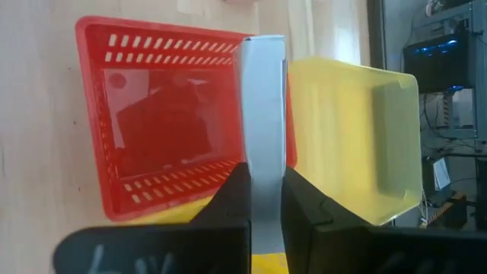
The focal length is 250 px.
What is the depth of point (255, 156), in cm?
9.2
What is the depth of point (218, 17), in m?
0.24
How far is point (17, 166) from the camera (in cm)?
15.4
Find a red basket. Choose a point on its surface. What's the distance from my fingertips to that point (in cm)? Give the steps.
Where the fingertips would meet: pixel (267, 179), depth ≈ 10.9 cm
Red basket: pixel (161, 93), depth ≈ 20.7 cm
Forward = object depth - fingertip depth = 20.7 - 10.9 = 9.8 cm
Right of the fingertips ≈ -7.9 cm
Down from the fingertips ≈ -5.4 cm
Distance = √(forward² + right² + down²) = √(9.8² + (-7.9)² + (-5.4)²) = 13.7 cm
